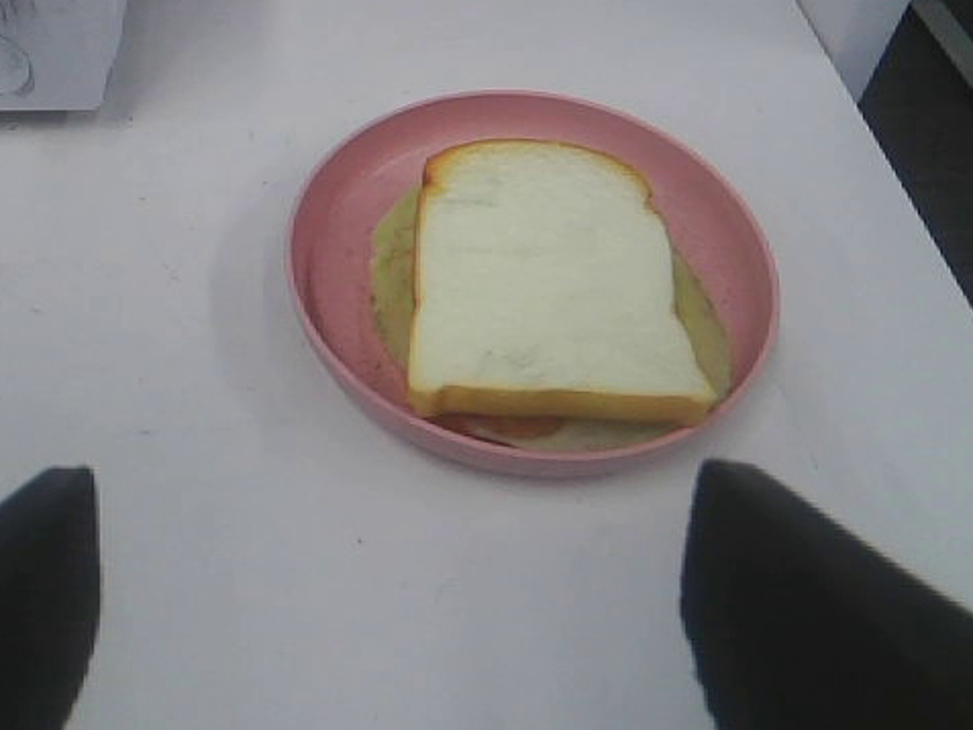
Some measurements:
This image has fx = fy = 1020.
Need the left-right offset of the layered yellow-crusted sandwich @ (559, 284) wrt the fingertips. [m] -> right 0.071
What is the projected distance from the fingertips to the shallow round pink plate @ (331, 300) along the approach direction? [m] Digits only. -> 0.310
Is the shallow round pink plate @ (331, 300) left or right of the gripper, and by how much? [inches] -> left 0.8
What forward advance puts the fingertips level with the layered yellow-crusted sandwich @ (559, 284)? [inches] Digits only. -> 10.5
